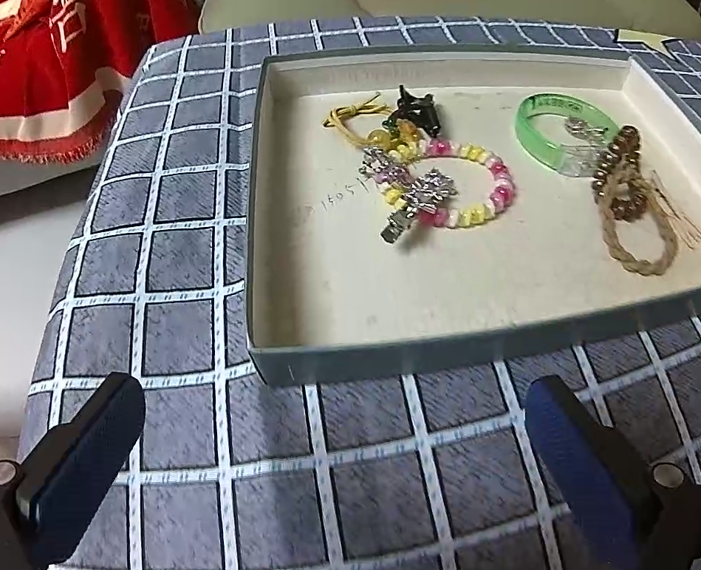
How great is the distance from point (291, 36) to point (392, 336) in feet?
0.988

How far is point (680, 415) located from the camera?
162 mm

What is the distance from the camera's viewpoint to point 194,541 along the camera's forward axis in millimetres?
146

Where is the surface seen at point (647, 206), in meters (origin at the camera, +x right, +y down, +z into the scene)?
(0.178, -0.043, 0.228)

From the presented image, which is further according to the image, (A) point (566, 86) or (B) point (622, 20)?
(B) point (622, 20)

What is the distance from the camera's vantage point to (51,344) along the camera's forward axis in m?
0.186

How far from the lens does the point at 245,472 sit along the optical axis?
162mm

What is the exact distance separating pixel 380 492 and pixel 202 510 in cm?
6.8

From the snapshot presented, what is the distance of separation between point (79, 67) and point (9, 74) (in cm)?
19.4

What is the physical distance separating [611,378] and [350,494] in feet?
0.400

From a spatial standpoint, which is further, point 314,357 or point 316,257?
point 316,257

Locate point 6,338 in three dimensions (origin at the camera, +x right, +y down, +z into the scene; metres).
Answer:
(-0.776, 0.140, 0.816)

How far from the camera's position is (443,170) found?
24.5 cm

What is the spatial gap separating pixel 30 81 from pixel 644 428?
0.981 meters

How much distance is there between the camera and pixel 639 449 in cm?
15.7

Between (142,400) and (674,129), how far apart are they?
353mm

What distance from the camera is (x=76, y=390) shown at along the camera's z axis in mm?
175

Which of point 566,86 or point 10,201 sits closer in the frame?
point 566,86

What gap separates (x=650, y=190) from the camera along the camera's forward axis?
0.712 feet

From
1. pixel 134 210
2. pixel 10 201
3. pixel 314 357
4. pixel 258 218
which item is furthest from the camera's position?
pixel 10 201

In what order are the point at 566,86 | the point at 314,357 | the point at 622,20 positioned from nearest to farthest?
the point at 314,357 → the point at 566,86 → the point at 622,20

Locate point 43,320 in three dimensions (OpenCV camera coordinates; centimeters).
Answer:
(-67.4, 9.3, 84.3)

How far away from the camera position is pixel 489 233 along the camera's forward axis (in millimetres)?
220
